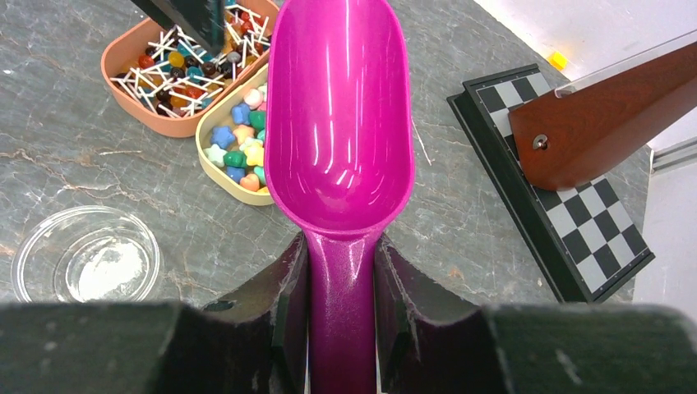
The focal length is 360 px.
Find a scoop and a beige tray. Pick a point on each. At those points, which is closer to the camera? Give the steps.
Scoop: at (339, 149), depth ≈ 15.6 cm
Beige tray: at (216, 118), depth ≈ 34.1 cm
Depths: 15.6 < 34.1
Closer: scoop
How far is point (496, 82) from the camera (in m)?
0.479
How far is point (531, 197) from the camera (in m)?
0.433
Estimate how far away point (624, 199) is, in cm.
55.2
